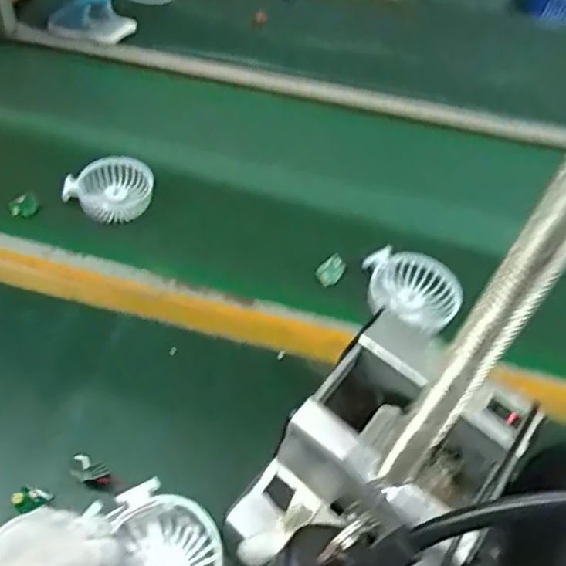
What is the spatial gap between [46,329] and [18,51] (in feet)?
1.63

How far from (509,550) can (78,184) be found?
552 millimetres

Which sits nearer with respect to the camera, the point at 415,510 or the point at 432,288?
the point at 415,510

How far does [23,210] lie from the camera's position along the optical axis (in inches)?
24.72

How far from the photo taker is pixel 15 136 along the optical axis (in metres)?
0.76

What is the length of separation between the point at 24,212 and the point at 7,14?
59.4cm

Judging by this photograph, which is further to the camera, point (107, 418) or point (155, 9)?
point (155, 9)

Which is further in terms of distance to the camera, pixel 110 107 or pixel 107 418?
pixel 110 107

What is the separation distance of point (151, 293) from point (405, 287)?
270 mm

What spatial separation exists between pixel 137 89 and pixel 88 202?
0.999 ft

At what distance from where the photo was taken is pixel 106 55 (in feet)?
2.75

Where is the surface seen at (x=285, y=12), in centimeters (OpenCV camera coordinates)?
(0.3, -51.4, 104.1)

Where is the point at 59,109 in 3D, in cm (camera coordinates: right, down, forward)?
(-36.5, -28.3, 86.2)

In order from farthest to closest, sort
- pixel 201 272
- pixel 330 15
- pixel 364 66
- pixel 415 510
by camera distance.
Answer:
pixel 330 15 > pixel 364 66 > pixel 201 272 > pixel 415 510

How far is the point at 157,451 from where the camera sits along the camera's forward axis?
1.695 feet

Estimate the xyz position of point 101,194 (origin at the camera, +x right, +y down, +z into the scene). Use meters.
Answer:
(-0.223, -0.109, 0.663)

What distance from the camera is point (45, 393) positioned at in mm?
533

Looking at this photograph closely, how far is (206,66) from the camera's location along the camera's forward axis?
0.85 meters

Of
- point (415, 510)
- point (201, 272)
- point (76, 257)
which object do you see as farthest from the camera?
point (201, 272)

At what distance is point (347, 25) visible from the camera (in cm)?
111.4

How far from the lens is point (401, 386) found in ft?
1.45

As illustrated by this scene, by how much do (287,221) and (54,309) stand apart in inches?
10.76

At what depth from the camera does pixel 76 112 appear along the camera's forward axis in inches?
34.09
